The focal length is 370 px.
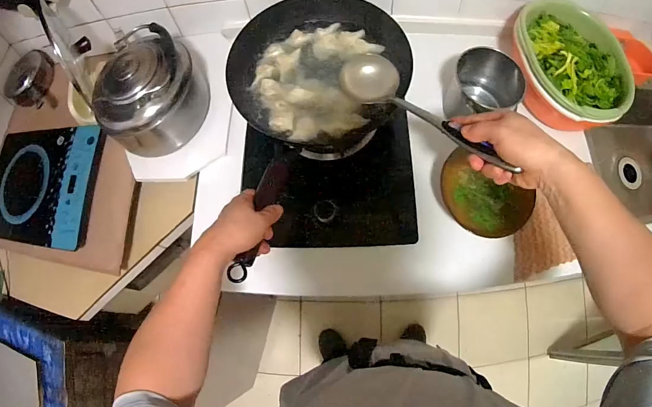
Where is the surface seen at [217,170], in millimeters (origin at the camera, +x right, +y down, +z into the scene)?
(-217, -62, 713)

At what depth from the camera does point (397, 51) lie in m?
0.583

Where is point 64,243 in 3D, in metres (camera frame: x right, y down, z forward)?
(-0.548, 0.107, 0.635)

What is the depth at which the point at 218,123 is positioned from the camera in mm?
739

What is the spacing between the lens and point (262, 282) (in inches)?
25.50

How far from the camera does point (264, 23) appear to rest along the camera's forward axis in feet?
2.007

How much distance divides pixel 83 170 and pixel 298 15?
57.8 centimetres

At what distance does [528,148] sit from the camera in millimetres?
317

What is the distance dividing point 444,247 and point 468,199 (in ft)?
0.321

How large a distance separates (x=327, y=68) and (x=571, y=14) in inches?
23.78

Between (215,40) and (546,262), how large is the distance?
33.87 inches

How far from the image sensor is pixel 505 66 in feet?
1.930

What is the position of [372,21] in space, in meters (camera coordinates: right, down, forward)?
(0.085, -0.334, 0.617)

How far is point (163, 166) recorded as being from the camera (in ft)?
2.405

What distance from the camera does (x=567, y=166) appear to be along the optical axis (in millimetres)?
301

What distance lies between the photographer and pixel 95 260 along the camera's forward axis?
65.1 centimetres
